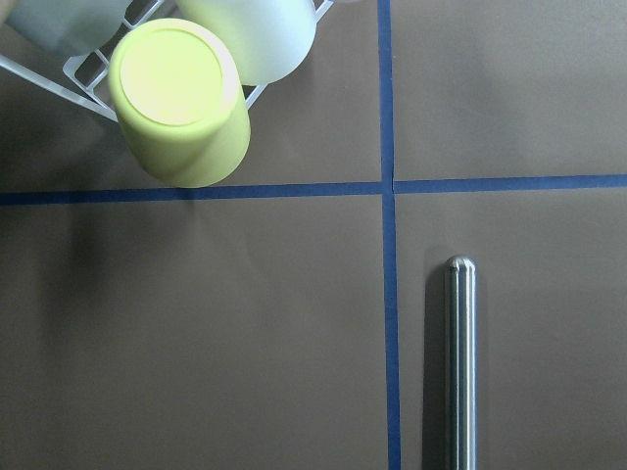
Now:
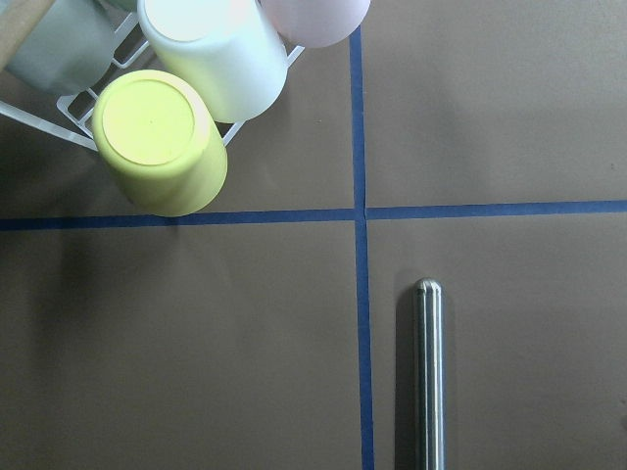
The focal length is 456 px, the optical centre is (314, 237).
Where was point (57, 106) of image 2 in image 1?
[63, 71]
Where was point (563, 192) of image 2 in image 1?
[606, 164]
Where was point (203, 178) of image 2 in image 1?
[227, 144]
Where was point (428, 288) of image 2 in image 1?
[461, 266]
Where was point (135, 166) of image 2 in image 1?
[157, 127]
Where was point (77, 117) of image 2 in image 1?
[85, 84]
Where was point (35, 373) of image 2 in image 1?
[45, 355]
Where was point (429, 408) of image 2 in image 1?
[461, 392]
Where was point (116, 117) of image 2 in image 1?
[135, 71]
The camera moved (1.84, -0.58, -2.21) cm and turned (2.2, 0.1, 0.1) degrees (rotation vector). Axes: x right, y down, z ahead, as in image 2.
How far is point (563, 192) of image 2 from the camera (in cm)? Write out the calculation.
In image 1: (606, 164)
Lens distortion: small
With the camera's turn undone = (606, 164) rotated by (-2.2, -0.1, -0.1) degrees = (603, 181)
Shift in x = 603 − 563 = 40 px
Pixels from centre = 603 − 314 = 289 px
Depth = (focal length × move right − pixels from centre × move ahead) / shift = (456 × 1.84 − 289 × (-2.21)) / 40 = (839.04 − (-638.69)) / 40 = 1477.73 / 40 = 36.9 cm
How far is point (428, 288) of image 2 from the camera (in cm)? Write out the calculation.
In image 1: (461, 266)
Lens distortion: small
With the camera's turn undone = (461, 266) rotated by (-2.2, -0.1, -0.1) degrees = (461, 283)
Shift in x = 461 − 428 = 33 px
Pixels from centre = 461 − 314 = 147 px
Depth = (focal length × move right − pixels from centre × move ahead) / shift = (456 × 1.84 − 147 × (-2.21)) / 33 = (839.04 − (-324.87)) / 33 = 1163.91 / 33 = 35.3 cm
